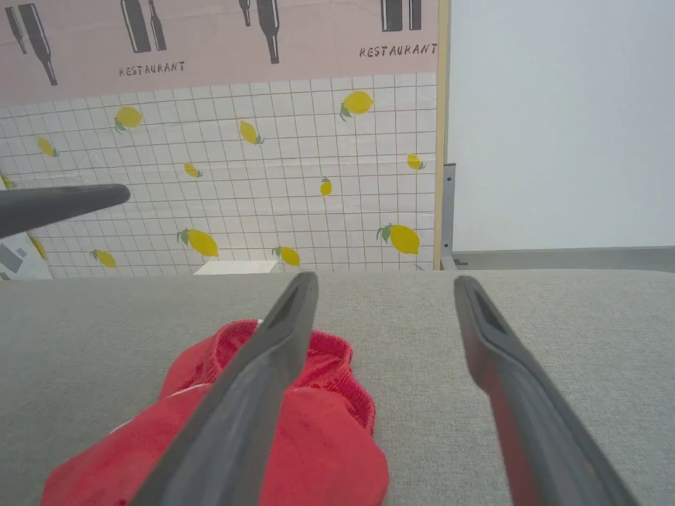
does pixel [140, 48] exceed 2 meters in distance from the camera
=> no
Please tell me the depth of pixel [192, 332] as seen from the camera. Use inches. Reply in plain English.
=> Along the camera's viewing axis, pixel [192, 332] is 14.1 inches out.
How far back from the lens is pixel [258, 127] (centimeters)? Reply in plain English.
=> From the viewpoint of this photo, pixel [258, 127] is 87.6 centimeters away.
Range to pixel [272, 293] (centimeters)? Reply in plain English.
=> Pixel [272, 293] appears at a camera distance of 42.2 centimeters.
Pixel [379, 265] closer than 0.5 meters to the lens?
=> no
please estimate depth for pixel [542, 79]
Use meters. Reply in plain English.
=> From the viewpoint of this photo, pixel [542, 79] is 0.841 meters away.
